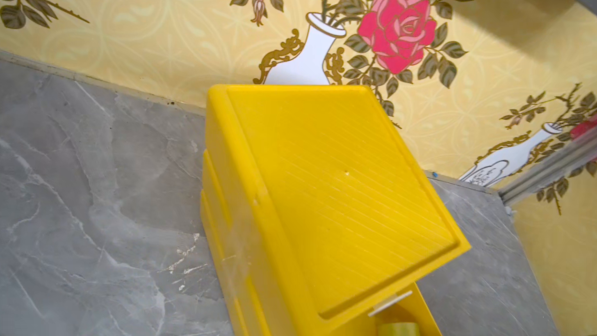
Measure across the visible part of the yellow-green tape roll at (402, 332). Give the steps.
Physical span ≈ 4.8 cm
Edge pixels: (377, 333), (419, 333)
Apparent span = 419 − 377 = 42 px
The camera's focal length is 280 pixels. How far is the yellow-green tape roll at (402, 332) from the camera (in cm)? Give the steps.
Depth = focal length × physical span / apparent span = 280 × 4.8 / 42 = 32.0 cm
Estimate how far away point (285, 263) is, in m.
0.184
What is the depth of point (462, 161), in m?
0.692
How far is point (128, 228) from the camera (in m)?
0.362
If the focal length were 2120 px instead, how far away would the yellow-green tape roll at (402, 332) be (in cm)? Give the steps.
Depth = focal length × physical span / apparent span = 2120 × 4.8 / 42 = 242.3 cm
